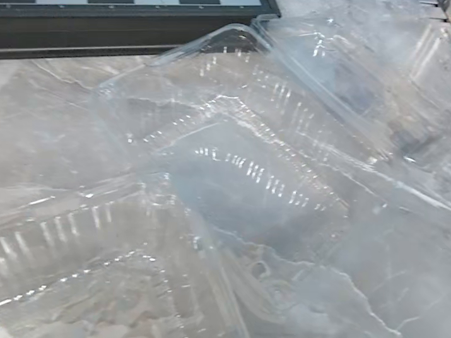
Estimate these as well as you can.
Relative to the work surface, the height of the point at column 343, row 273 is 0 mm.
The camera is 258 mm above the work surface.
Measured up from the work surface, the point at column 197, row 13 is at 33 mm.
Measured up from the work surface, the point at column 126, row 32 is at 17 mm.
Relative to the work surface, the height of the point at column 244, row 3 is 35 mm.
